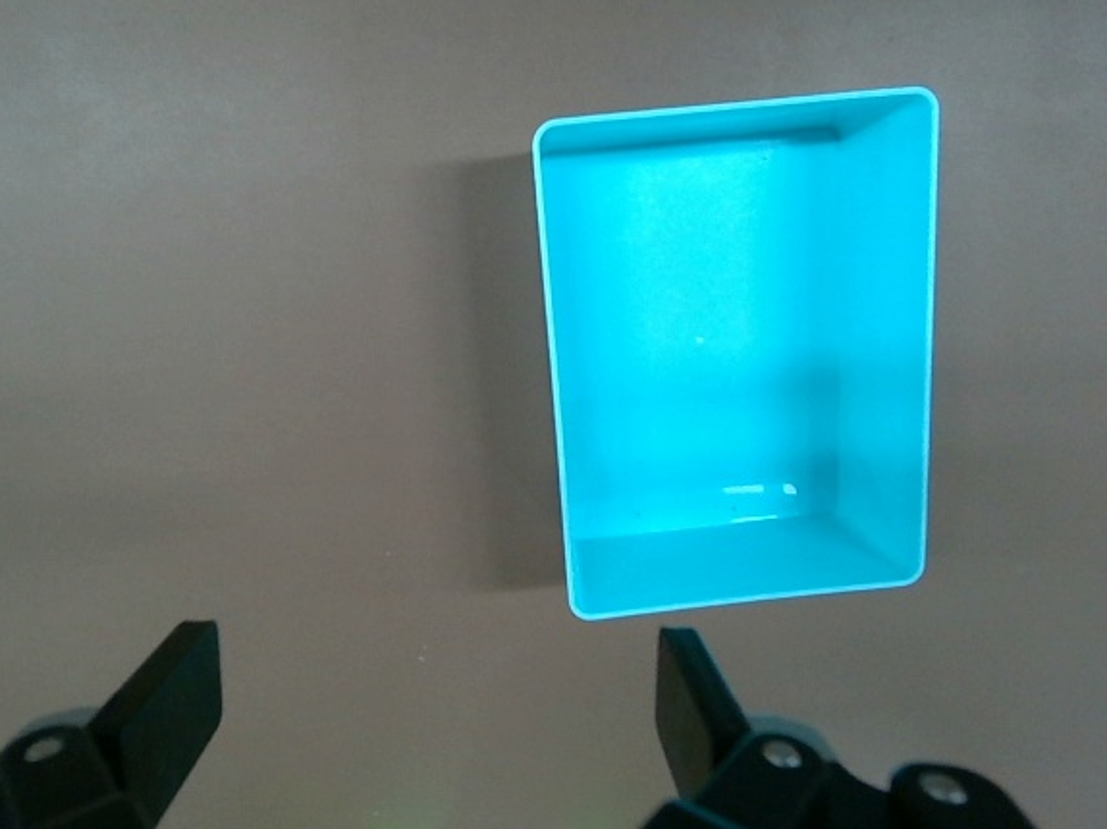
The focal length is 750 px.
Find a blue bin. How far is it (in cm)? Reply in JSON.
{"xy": [741, 249], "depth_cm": 55.1}
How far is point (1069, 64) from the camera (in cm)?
53.3
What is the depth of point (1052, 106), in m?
0.539
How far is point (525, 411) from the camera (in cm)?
57.1
